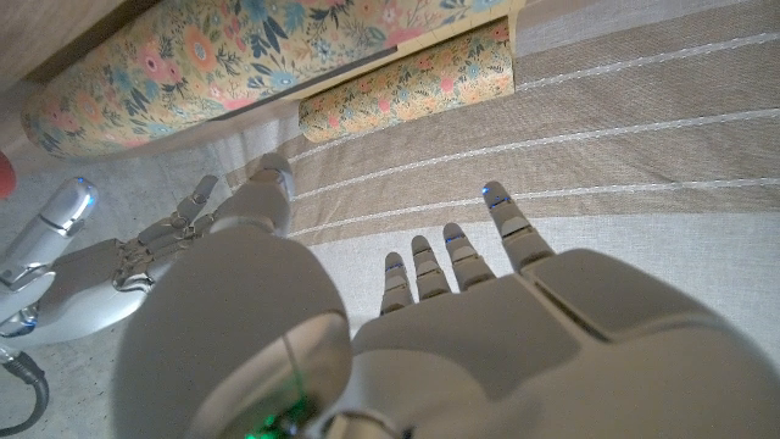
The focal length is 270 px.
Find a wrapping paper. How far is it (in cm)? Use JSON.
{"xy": [456, 74], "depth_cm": 44.9}
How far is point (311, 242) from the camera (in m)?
0.96
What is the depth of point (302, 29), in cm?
14.5
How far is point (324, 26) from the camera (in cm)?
14.2
